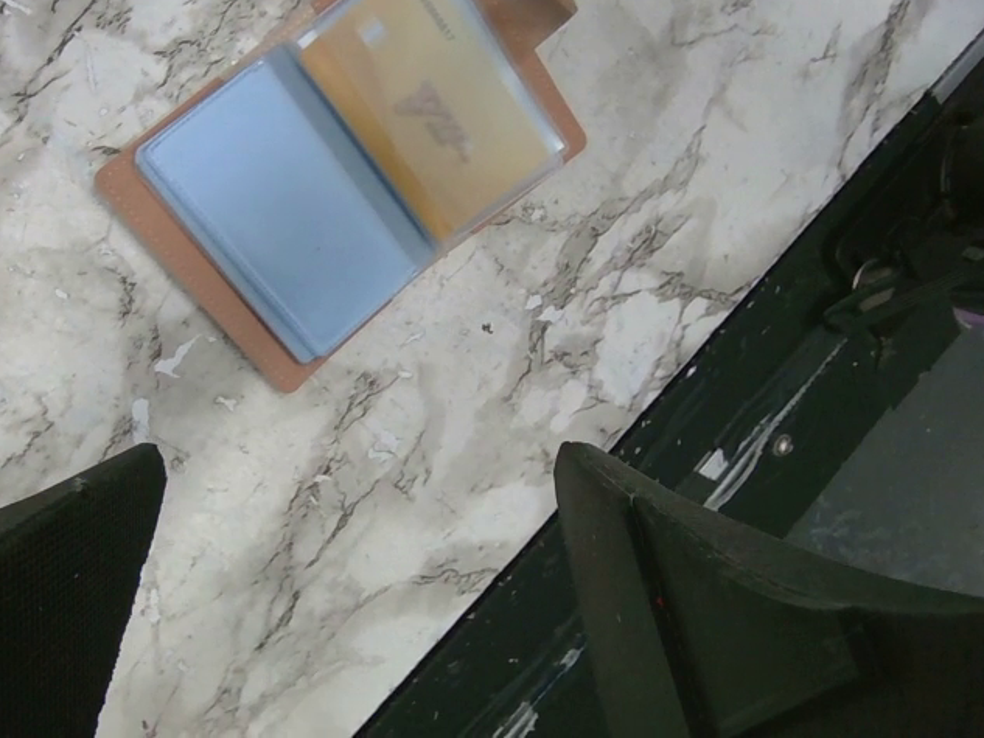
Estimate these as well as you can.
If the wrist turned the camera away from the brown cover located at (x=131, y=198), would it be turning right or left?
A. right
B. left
A
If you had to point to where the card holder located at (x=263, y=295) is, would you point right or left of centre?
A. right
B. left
B
